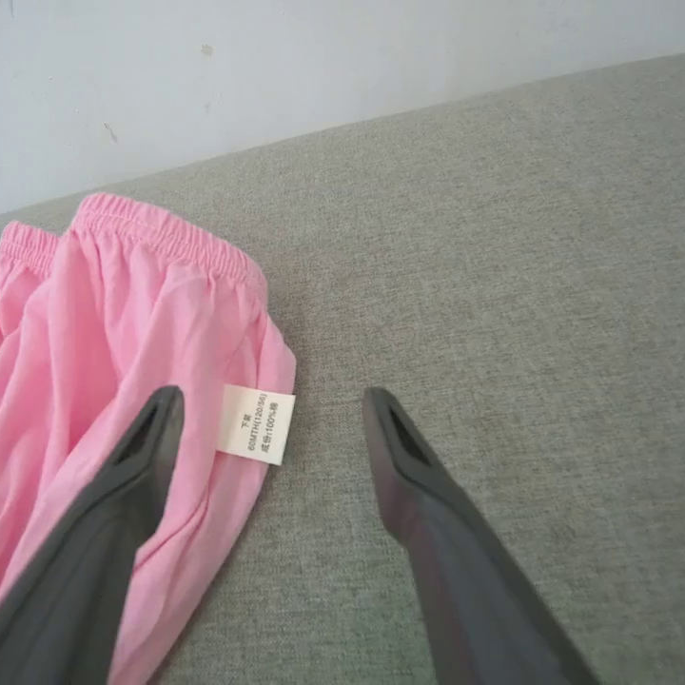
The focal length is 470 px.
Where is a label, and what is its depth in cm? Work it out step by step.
Pixel: (256, 423)
Endpoints: (249, 458), (260, 390)
Size in the image = sqrt((260 - 249)**2 + (458 - 390)**2) = 69 px
Physical size ~ 2.3 cm
Depth = focal length * physical size / size in the image = 470 * 2.3 / 69 = 15.7 cm
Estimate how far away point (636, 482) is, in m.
0.14
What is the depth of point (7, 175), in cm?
52.3
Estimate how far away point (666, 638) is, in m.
0.12
